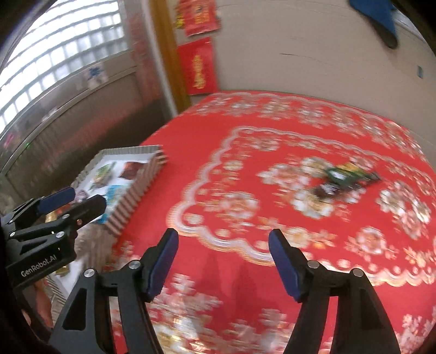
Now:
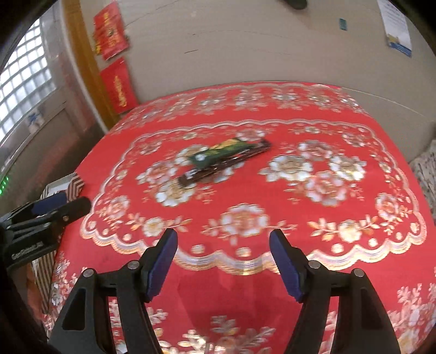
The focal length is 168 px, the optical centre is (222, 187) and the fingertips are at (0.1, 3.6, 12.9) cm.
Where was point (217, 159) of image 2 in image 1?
[351, 181]
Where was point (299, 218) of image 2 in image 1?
[400, 245]
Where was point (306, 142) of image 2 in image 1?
[398, 182]
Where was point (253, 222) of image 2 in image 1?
[377, 244]
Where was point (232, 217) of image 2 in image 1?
[364, 237]
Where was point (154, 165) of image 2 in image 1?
[279, 166]
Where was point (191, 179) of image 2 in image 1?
[331, 194]
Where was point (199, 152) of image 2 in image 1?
[330, 169]
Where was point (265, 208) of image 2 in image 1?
[383, 233]
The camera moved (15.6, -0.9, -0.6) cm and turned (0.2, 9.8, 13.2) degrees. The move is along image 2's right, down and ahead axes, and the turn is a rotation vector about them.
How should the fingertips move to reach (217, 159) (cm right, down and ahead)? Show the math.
In image 1: (351, 181)
Lens distortion: too large to triangulate
Depth ~ 22.8 cm
Right of the camera = (x - centre x) * depth / focal length = (217 - 222) * 22.8 / 168 = -0.7 cm
Down from the camera = (y - centre y) * depth / focal length = (159 - 187) * 22.8 / 168 = -3.8 cm
Offset = (right, down, depth) - fingertips = (-0.7, -3.8, 22.8) - (0.1, 3.6, 12.9) = (-0.8, -7.4, 9.9) cm
Between the fingers? no
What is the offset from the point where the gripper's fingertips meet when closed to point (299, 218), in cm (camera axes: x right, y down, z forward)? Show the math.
In image 1: (400, 245)
Lens distortion: too large to triangulate
Depth ~ 16.8 cm
Right of the camera ~ 8.5 cm
Down from the camera ~ 3.5 cm
Offset = (right, down, depth) - fingertips = (8.5, 3.5, 16.8) - (0.1, 3.6, 12.9) = (8.4, -0.1, 3.9) cm
Between the fingers? no
